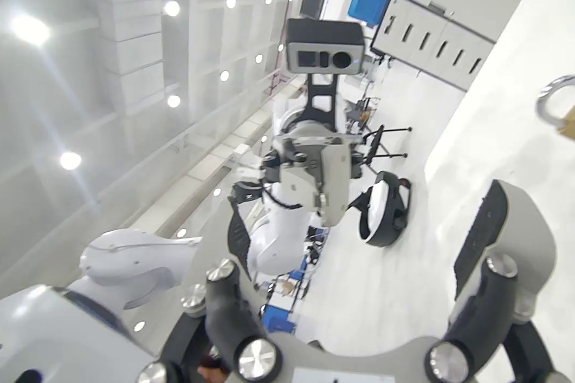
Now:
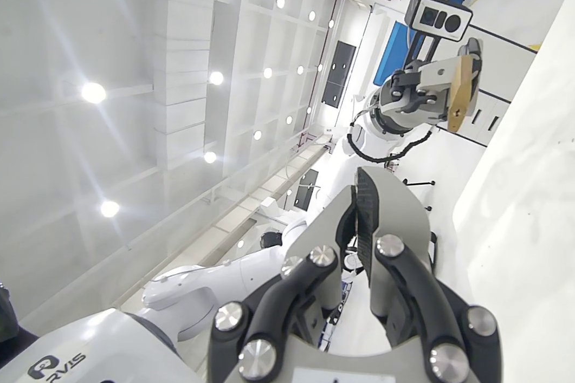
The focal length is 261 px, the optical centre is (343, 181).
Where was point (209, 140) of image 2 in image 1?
[170, 81]
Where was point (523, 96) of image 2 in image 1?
[514, 27]
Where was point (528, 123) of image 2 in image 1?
[518, 62]
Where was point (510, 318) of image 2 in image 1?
hidden
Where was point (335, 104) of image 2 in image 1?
hidden
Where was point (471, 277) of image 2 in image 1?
[437, 239]
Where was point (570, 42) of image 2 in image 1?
out of view
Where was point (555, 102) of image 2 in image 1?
[554, 34]
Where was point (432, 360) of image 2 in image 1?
on the gripper
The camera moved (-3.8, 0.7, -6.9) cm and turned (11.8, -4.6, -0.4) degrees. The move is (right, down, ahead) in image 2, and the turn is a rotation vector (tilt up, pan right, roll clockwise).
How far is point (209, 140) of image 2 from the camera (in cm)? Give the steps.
Same point in image 1: (170, 81)
Lens distortion: too large to triangulate
Depth ~ 441.6 cm
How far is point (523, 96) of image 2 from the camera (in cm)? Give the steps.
Same point in image 1: (514, 27)
Lens distortion: small
Without the rotation = (514, 27) rotated by (-11.8, 4.6, 0.4) degrees = (528, 87)
Disparity in y = 87 - 96 = -9 px, too small to triangulate
Depth ~ 44.4 cm
